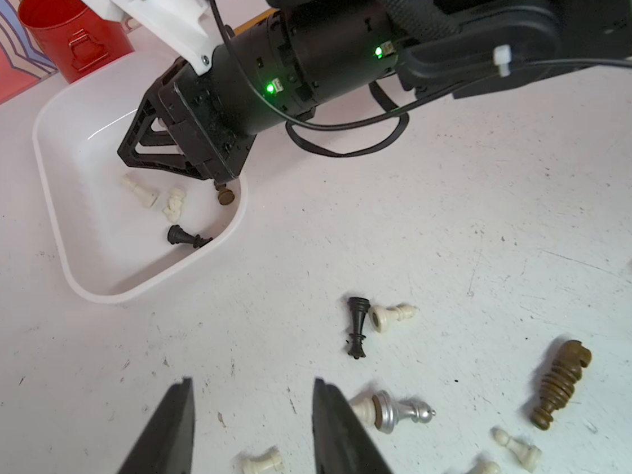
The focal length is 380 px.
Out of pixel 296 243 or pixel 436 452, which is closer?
pixel 436 452

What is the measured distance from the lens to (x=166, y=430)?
7.6 cm

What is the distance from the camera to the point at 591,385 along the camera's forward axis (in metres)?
0.312

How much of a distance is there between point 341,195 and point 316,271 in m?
0.075

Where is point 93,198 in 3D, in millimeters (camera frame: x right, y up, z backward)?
(-239, 38, -370)

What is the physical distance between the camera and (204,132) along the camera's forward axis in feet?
0.652

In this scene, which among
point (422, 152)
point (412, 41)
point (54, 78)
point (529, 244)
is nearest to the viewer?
point (412, 41)

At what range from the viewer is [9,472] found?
283mm

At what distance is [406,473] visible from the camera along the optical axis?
29.0cm

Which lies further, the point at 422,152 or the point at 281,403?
the point at 422,152

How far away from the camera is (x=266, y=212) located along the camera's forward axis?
1.195ft

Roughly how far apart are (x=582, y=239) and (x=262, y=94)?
293mm

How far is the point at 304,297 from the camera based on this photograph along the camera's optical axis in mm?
334

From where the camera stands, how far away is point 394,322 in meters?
0.328

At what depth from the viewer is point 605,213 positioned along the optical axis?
1.179 feet

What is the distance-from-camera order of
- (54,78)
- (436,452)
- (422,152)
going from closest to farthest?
(436,452), (422,152), (54,78)

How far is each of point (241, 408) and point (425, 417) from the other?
0.433ft

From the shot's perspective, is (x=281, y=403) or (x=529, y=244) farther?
(x=529, y=244)

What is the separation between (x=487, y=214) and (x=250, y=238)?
209 mm

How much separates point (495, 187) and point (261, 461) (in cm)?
29.0

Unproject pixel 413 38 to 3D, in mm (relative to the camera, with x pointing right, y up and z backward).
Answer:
(43, 85, -174)

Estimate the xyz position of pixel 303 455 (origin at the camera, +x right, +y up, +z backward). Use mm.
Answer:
(-13, -145, -291)

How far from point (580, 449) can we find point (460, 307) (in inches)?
4.01
